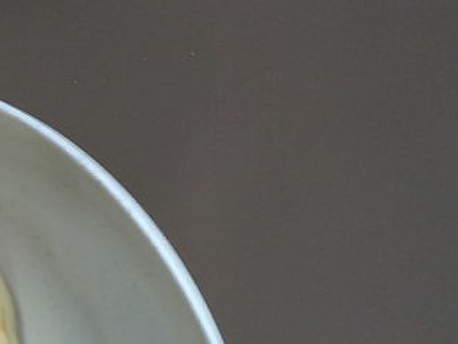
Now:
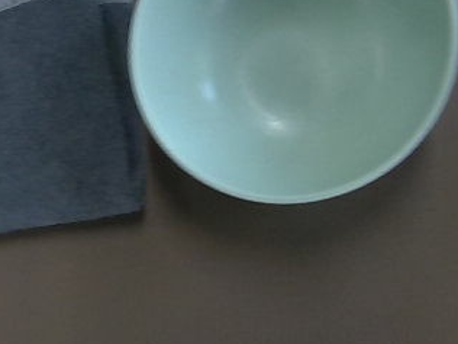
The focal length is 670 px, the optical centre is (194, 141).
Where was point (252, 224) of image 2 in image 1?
out of view
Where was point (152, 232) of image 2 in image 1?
out of view
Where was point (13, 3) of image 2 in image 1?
out of view
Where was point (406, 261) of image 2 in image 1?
out of view
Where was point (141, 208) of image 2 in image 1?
out of view
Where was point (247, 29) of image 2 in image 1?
out of view
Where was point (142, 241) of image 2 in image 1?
out of view
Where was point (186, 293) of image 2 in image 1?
out of view
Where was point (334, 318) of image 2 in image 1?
out of view
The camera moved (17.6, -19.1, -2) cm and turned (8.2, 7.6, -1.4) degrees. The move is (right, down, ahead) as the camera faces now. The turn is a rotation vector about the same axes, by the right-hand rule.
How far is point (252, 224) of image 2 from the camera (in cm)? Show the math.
Same point in image 1: out of view, so can't triangulate
Depth ≈ 32.7 cm
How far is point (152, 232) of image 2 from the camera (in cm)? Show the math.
Same point in image 1: out of view, so can't triangulate
Depth ≈ 33.6 cm
